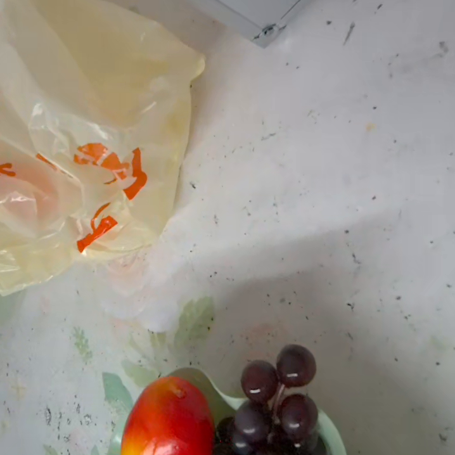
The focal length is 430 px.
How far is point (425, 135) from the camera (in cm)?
21.7
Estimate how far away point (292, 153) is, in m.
0.262
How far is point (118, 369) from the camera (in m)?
0.378
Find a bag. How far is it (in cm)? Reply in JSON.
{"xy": [6, 141], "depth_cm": 27.0}
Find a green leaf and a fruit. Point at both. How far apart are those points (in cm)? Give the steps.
Green leaf: pixel (196, 318), depth ≈ 31.8 cm
Fruit: pixel (166, 434), depth ≈ 21.3 cm
Difference in the image plane ≈ 4.1 cm
Depth difference = 31.8 - 21.3 = 10.5 cm
Straight-line distance = sqrt(difference in the image plane^2 + depth difference^2) = sqrt(4.1^2 + 10.5^2) = 11.3 cm
